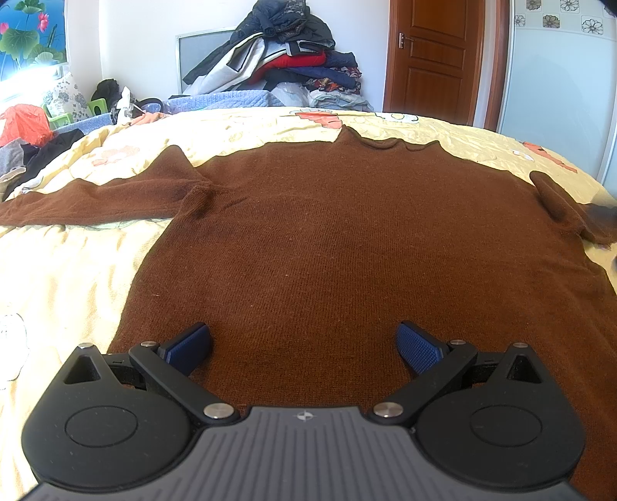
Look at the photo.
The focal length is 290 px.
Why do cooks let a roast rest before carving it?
Resting lets the juices settle back into the meat so it stays moist when carved.
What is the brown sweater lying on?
A pale yellow patterned sheet
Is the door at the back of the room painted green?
Brown
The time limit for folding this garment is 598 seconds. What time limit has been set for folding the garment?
The time limit for folding the garment is 598 seconds.
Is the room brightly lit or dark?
Bright
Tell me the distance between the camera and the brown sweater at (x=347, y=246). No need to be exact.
18 centimetres
